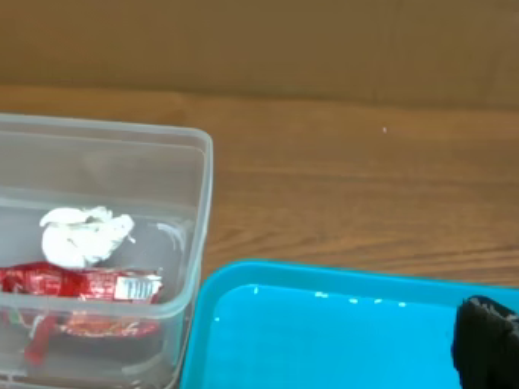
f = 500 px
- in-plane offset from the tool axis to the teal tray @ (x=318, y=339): Right: 8 centimeters, down: 23 centimeters.
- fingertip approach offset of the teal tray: 20 centimeters.
